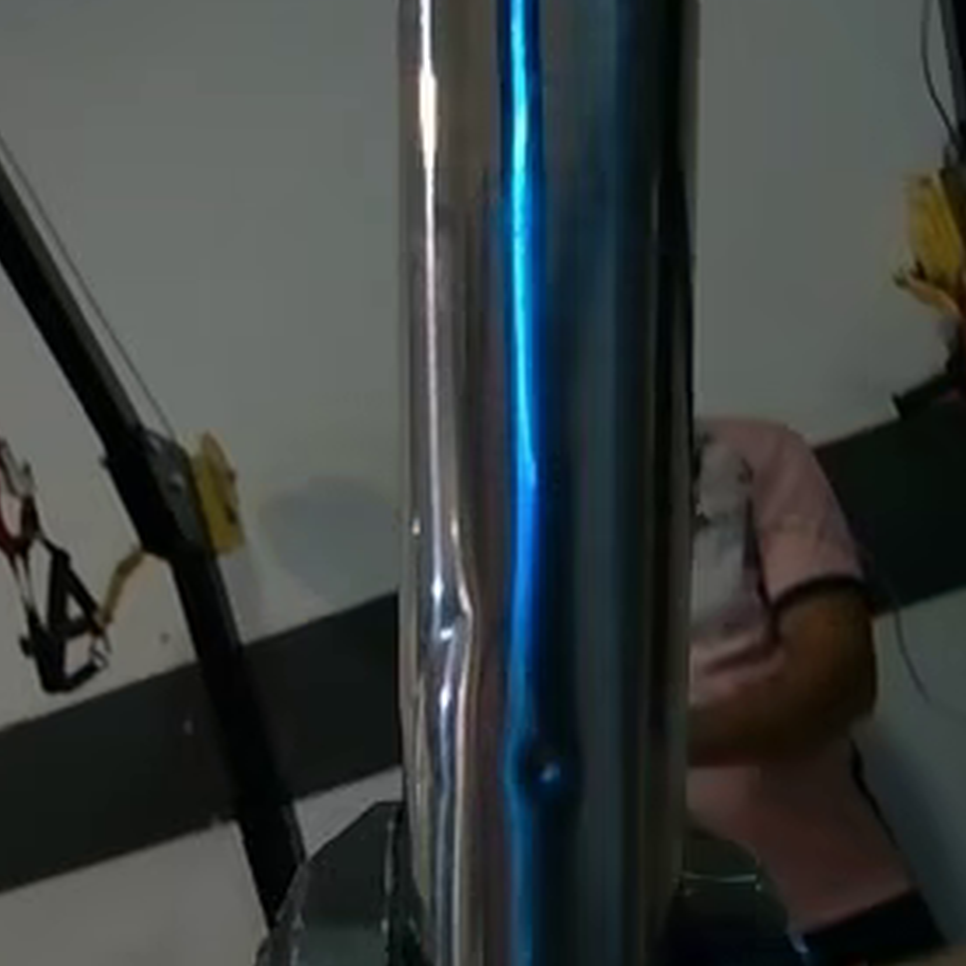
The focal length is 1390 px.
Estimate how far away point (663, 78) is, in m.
0.08
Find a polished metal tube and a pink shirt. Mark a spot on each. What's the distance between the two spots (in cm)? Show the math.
Polished metal tube: at (547, 33), depth: about 7.6 cm
Pink shirt: at (775, 540), depth: about 118.1 cm
Gap in the image plane: about 31.1 cm
Depth gap = 118.1 - 7.6 = 110.5 cm
Total distance = sqrt(gap in the image plane^2 + depth gap^2) = sqrt(31.1^2 + 110.5^2) = 114.8 cm
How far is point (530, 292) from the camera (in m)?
0.08
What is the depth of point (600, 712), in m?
0.08
